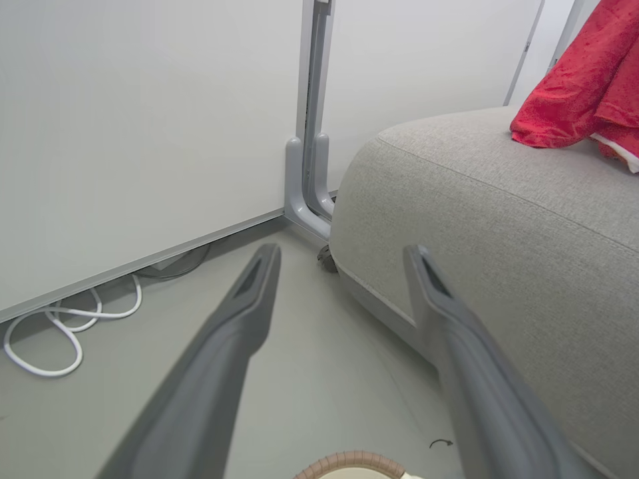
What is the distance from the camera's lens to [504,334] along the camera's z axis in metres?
0.341

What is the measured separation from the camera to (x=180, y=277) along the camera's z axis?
0.667m

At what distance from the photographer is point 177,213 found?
1.936 feet

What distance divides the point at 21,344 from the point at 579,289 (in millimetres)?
745

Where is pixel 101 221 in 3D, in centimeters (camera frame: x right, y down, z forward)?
(-32.4, -2.8, 51.2)

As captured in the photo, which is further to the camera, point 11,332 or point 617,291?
point 11,332

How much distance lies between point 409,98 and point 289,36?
44.7cm

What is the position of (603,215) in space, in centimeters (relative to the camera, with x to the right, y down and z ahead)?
(26.8, -2.3, 27.6)

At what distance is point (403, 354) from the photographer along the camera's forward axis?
0.549 metres

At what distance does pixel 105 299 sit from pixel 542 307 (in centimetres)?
67.0

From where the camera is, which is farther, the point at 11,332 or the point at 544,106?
the point at 11,332

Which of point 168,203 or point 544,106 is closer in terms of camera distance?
point 544,106

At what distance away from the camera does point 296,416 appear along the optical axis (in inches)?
18.13

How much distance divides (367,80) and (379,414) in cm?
68.7

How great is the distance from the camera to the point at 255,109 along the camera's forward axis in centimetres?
59.2

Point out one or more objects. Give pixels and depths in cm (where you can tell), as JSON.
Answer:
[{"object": "white cable", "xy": [60, 333]}, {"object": "seat stand pale partition panels", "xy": [94, 133], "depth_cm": 45.0}, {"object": "grey seat", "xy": [560, 267], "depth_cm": 28.3}]

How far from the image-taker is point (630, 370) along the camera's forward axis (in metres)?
0.254

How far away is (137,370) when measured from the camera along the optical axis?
50.6 cm
